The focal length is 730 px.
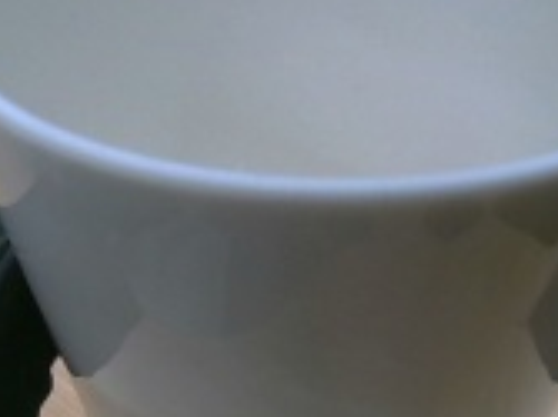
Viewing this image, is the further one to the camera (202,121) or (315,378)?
(202,121)

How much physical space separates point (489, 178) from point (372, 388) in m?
0.022

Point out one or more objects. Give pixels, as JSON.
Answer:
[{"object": "open white cup", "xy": [335, 168]}]

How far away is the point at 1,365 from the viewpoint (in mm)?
75

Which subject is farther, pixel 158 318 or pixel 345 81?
pixel 345 81

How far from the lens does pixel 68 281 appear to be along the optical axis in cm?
6.1

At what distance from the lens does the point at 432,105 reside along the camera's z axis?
10.7 centimetres

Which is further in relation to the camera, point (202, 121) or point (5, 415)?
point (202, 121)

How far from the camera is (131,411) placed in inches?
2.77

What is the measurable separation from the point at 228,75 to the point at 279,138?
16mm

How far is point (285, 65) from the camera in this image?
11.1 cm

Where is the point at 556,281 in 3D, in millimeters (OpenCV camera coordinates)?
(21, 5, 56)

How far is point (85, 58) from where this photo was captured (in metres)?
0.089

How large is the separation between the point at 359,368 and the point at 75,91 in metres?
0.052

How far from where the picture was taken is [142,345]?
0.197 feet

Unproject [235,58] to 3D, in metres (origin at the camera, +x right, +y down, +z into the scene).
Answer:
(-0.007, -0.023, 0.108)

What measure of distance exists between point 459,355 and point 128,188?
2.9 cm

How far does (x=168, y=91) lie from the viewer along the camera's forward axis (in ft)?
0.338
